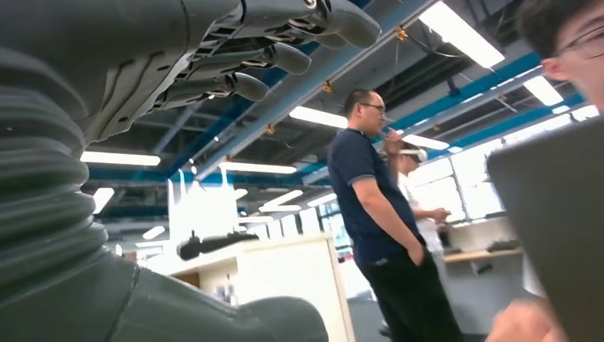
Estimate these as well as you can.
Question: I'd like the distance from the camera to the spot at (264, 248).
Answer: 19.3 inches

